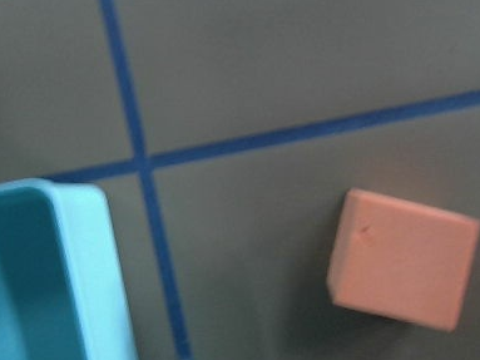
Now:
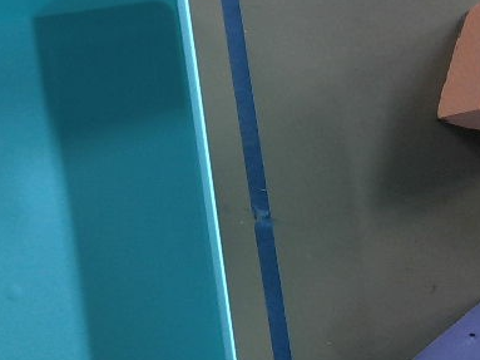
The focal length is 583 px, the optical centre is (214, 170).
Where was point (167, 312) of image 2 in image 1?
out of view
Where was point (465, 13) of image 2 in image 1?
[347, 191]
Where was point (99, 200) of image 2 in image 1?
[53, 353]
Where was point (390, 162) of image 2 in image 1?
[292, 316]
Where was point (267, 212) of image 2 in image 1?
out of view
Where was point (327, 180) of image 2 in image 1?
[239, 332]
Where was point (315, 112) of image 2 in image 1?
[225, 276]
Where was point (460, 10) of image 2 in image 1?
[345, 185]
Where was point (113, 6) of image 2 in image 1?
hidden
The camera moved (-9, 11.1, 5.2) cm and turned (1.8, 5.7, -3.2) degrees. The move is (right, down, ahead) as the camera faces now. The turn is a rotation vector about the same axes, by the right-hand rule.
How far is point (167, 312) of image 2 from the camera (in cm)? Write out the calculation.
Same point in image 1: out of view, so can't triangulate
Depth ≈ 32.5 cm
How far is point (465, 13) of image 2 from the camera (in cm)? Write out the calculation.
Same point in image 1: (347, 191)
Lens distortion: small
Without the rotation = (347, 191) rotated by (-1.8, -5.7, 3.2) degrees = (285, 215)
Shift in y = 215 - 13 = 202 px
Pixels from centre = 215 - 170 = 45 px
Depth = (focal length * move down - pixels from centre * move ahead) / shift = (583 * 11.1 - 45 * 5.2) / 202 = (6471.3 - 234) / 202 = 6237.3 / 202 = 30.9 cm
